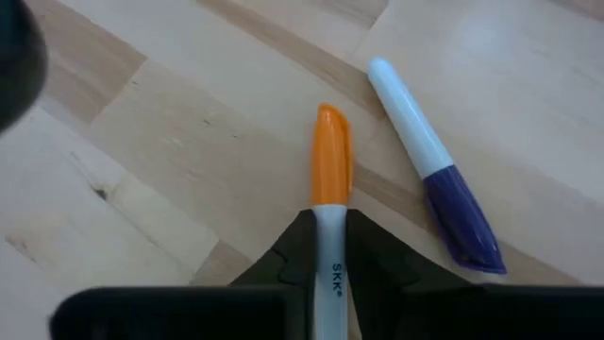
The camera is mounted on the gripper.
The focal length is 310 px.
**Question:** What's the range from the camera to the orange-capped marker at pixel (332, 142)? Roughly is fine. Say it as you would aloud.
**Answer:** ten centimetres

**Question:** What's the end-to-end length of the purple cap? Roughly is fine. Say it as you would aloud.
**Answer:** three centimetres

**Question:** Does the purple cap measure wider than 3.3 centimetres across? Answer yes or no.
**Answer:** no

